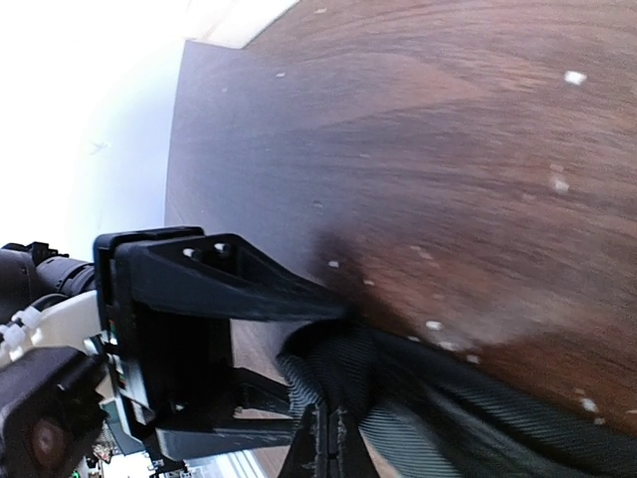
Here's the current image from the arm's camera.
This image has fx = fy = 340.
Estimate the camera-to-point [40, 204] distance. 51.8 cm
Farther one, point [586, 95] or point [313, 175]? point [313, 175]
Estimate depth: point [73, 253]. 58.1 cm
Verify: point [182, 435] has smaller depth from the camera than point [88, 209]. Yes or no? yes
